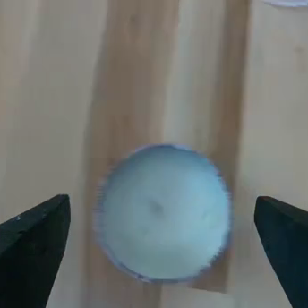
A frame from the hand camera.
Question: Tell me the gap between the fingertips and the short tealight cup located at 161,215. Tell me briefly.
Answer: Approximately 23 millimetres.

